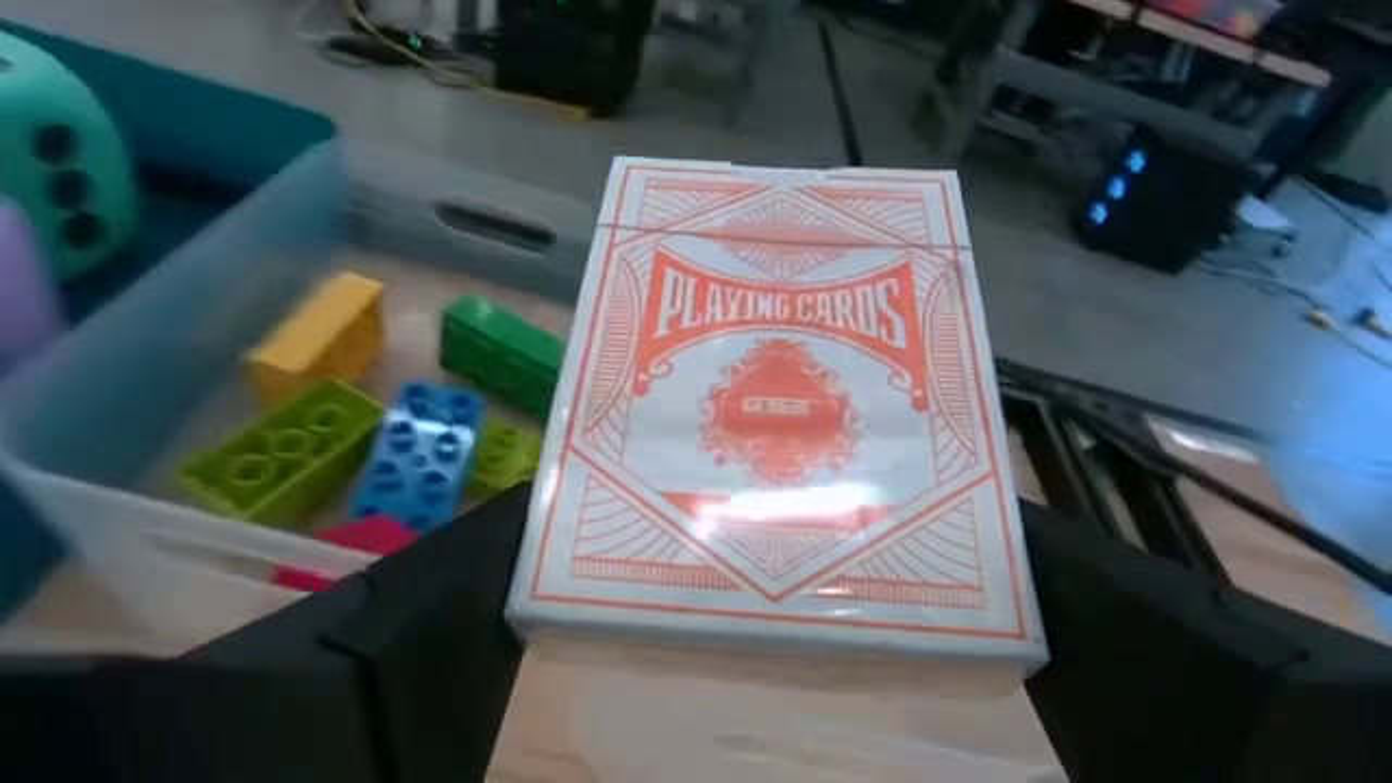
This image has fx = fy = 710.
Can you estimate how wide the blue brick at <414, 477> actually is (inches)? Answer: ~1.3 in
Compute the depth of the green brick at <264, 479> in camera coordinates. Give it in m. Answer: ~0.236 m
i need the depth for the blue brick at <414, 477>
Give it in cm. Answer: ~24.9 cm
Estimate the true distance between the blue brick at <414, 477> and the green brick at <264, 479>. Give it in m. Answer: ~0.047 m
